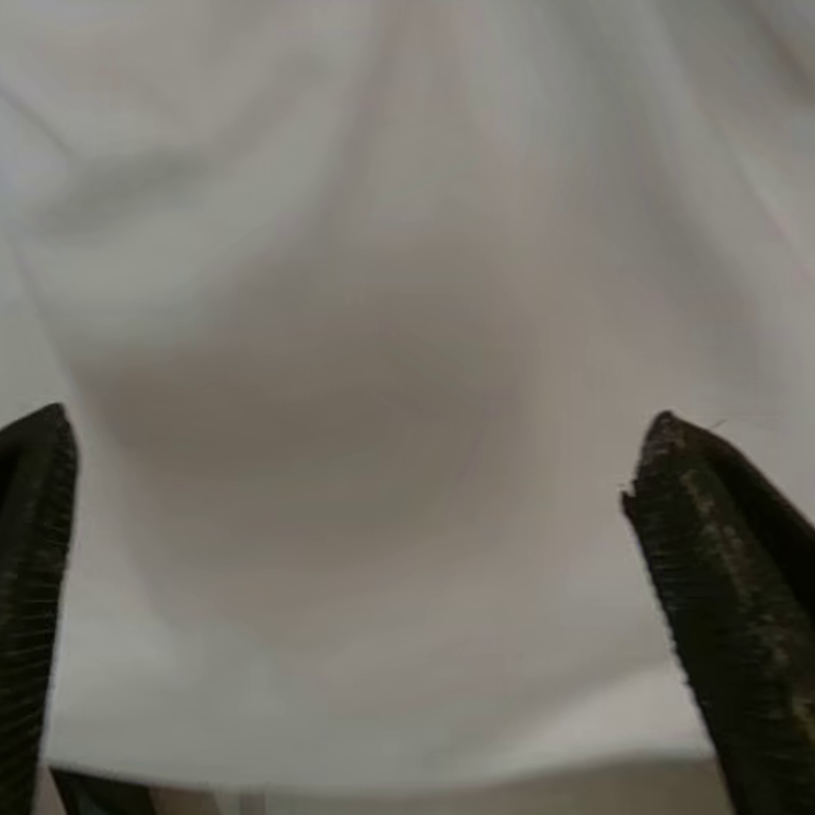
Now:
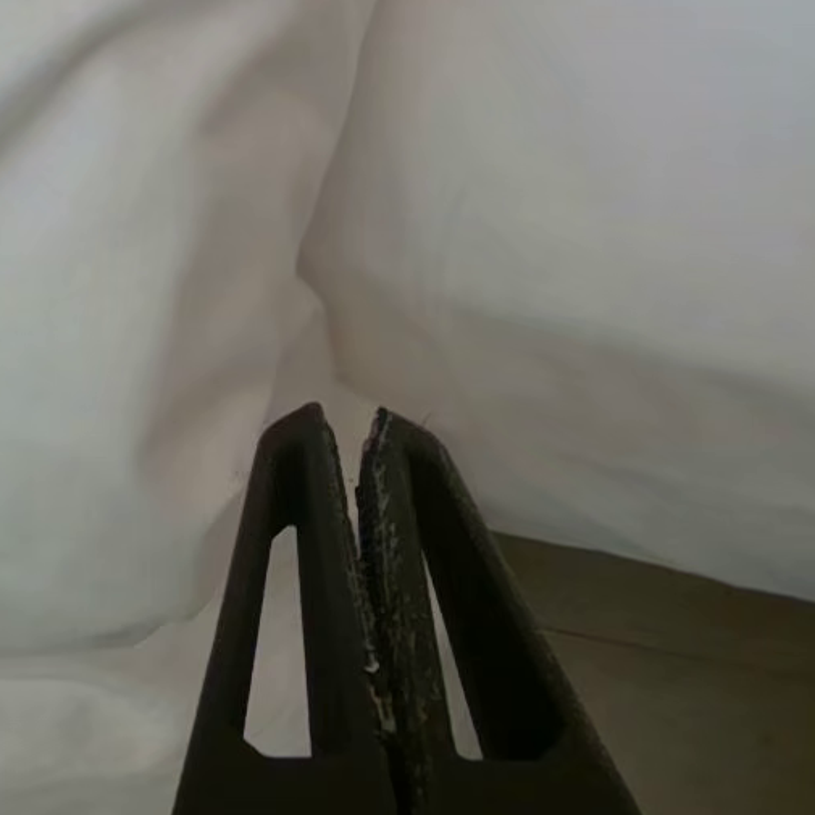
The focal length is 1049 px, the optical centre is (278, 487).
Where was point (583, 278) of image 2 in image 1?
out of view
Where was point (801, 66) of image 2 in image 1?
out of view
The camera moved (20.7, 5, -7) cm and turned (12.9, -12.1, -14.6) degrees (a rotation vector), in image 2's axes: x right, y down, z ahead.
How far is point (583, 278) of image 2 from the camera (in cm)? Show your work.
Same point in image 1: out of view, so can't triangulate
Estimated depth ≈ 23.5 cm
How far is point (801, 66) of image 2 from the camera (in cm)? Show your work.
Same point in image 1: out of view, so can't triangulate
Estimated depth ≈ 21.9 cm
